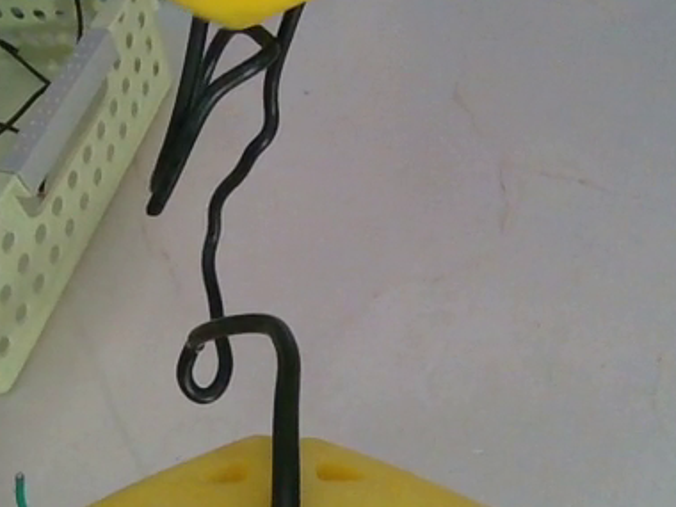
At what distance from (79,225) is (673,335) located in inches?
9.66

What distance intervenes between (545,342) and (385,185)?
0.099 meters

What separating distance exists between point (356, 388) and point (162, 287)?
97 millimetres

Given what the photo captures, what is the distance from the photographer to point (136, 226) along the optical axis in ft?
1.058

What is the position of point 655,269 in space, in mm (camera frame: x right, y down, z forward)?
(125, 6, 289)

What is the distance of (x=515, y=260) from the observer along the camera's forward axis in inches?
11.72

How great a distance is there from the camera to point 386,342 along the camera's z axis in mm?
281

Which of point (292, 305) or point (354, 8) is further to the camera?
point (354, 8)

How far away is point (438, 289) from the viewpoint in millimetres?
293

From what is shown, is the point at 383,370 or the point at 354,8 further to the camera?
the point at 354,8

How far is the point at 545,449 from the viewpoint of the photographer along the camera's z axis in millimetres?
254

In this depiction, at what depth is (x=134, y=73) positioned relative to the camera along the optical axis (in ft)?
1.051

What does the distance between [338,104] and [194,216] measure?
3.76 inches

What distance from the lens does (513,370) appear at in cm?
27.1

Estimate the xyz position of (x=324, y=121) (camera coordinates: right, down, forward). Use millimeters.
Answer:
(-7, -66, 350)

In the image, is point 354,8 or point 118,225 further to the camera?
point 354,8

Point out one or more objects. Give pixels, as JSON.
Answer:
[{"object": "black cable", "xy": [216, 233]}]

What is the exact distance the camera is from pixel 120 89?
0.309 metres
